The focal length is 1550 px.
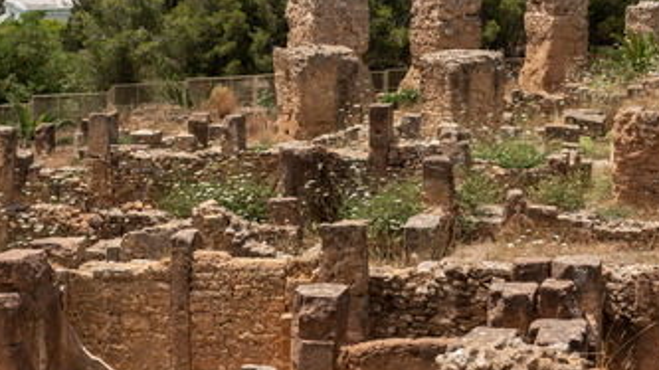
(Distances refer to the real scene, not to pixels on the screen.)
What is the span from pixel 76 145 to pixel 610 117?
855 centimetres

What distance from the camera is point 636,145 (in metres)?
18.1

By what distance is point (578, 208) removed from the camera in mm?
17935

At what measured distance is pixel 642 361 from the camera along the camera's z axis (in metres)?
12.2

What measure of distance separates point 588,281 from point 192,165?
864cm

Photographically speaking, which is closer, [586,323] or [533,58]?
[586,323]

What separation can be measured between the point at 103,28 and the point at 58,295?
25.7m

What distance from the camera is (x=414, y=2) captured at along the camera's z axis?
91.0 ft

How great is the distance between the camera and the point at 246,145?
21669 mm

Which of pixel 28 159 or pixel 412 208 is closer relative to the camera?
pixel 412 208

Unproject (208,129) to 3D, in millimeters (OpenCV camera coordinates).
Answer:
(-1819, -835, 23609)

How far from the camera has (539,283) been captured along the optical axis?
38.9 feet

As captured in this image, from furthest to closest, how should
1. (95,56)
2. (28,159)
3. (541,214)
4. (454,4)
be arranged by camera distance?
(95,56) > (454,4) > (28,159) > (541,214)

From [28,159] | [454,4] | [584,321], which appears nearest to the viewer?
[584,321]

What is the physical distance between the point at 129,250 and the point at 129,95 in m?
16.6

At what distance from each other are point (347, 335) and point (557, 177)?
7.27 m

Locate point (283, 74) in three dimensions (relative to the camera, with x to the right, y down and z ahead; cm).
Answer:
(-66, -163, 2290)

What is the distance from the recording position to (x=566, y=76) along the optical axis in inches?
1103

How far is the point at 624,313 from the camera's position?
1223cm

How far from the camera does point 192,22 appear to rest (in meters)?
36.8

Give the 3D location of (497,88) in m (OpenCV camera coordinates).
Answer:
(2.59, -1.49, 23.84)

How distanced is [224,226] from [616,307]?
540 cm

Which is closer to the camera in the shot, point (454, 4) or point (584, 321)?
point (584, 321)
